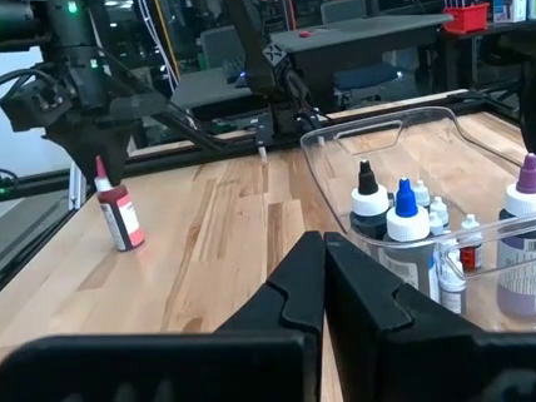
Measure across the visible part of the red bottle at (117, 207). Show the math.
Actual size ~ 12.1 cm
Endpoints: (97, 156), (133, 249)
Size in pixels = sqrt((133 - 97)**2 + (249 - 156)**2) = 100 px
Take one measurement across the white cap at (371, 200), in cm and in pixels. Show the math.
Actual size ~ 2.6 cm
Endpoints: (352, 203), (387, 198)
Size in pixels = sqrt((387 - 352)**2 + (203 - 198)**2) = 35 px
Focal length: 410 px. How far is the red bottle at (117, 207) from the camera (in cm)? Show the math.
Distance from the camera = focal length * actual size / size in pixels = 410 * 12.1 / 100 = 49.6 cm
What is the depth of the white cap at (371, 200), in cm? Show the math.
Distance from the camera = focal length * actual size / size in pixels = 410 * 2.6 / 35 = 30.5 cm
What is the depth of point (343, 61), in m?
1.143
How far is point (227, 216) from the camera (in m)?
0.540
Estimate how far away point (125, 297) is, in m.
0.411
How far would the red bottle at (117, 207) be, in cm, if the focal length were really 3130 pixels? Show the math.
Distance from the camera = focal length * actual size / size in pixels = 3130 * 12.1 / 100 = 378.7 cm
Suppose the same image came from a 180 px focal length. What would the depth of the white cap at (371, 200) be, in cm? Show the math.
Distance from the camera = focal length * actual size / size in pixels = 180 * 2.6 / 35 = 13.4 cm
